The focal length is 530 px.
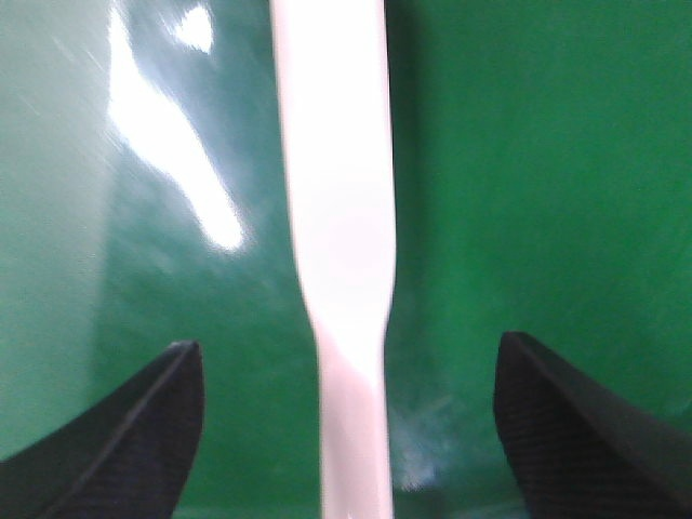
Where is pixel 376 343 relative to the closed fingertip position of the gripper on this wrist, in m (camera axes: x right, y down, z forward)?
(0.011, 0.006, 0.067)

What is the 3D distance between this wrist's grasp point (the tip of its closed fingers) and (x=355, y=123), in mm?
96

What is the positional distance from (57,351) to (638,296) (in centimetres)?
26.8

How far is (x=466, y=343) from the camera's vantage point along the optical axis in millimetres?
248

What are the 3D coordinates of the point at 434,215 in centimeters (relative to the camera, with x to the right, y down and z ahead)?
(4.0, -1.2, 24.4)

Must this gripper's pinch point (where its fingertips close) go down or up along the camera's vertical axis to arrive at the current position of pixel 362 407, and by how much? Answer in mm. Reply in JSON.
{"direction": "down", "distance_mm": 27}

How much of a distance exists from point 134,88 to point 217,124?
40 mm

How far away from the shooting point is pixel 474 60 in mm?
239

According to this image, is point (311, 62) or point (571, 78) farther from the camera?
point (571, 78)

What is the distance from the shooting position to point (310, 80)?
0.185 metres

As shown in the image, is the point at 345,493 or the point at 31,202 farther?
the point at 31,202

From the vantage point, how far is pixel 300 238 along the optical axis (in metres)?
0.191

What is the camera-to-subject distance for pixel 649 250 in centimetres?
24.3

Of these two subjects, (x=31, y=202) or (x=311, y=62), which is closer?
(x=311, y=62)

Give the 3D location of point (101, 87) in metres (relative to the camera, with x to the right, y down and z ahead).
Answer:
(-0.110, -0.069, 0.242)

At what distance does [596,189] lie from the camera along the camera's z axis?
0.242 m

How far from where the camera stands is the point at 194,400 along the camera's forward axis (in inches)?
4.39

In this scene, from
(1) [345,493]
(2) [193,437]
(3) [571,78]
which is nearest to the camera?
(2) [193,437]

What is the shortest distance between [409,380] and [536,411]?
15.5cm

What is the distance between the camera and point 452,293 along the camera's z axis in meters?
0.246

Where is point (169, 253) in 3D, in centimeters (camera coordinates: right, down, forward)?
(-8.1, 0.6, 24.7)

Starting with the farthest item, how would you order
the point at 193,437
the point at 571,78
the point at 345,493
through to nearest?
1. the point at 571,78
2. the point at 345,493
3. the point at 193,437

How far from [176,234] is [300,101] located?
9.8 cm

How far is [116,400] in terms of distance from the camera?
88mm

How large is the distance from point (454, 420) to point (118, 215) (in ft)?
0.596

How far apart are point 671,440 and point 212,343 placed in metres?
0.202

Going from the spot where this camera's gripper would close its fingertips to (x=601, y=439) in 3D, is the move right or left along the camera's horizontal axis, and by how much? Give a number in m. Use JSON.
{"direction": "right", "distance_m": 0.038}
